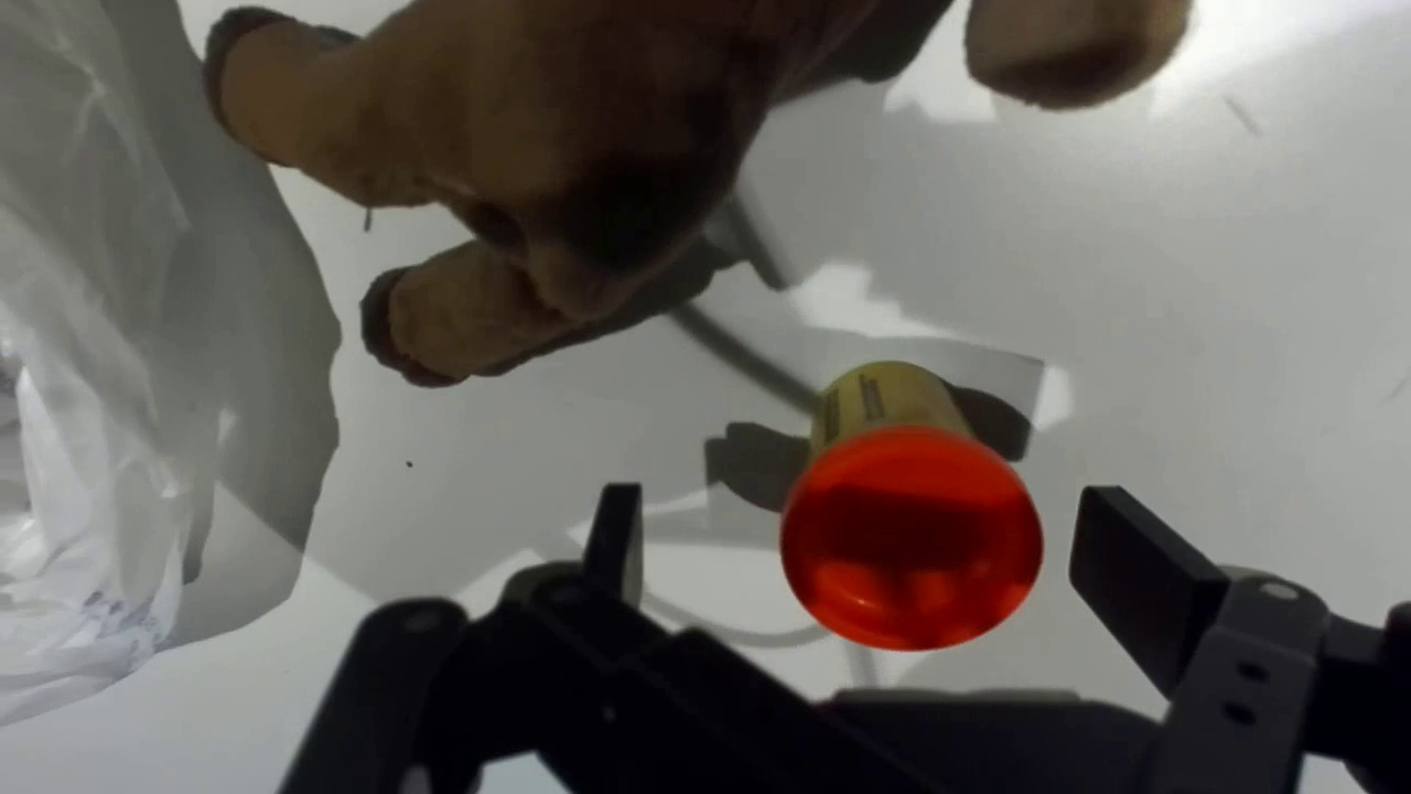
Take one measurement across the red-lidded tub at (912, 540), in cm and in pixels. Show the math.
Actual size: about 5.1 cm
Edges: (797, 598), (987, 446)
Size in pixels = sqrt((987 - 797)^2 + (598 - 446)^2) = 243 px
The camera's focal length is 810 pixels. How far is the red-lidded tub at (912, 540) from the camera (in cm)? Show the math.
Distance = focal length * actual size / size in pixels = 810 * 5.1 / 243 = 17.0 cm
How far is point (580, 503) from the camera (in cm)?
23.5
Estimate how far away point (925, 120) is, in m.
0.178
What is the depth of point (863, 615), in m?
0.172
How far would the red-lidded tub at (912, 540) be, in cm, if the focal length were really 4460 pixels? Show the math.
Distance = focal length * actual size / size in pixels = 4460 * 5.1 / 243 = 93.6 cm
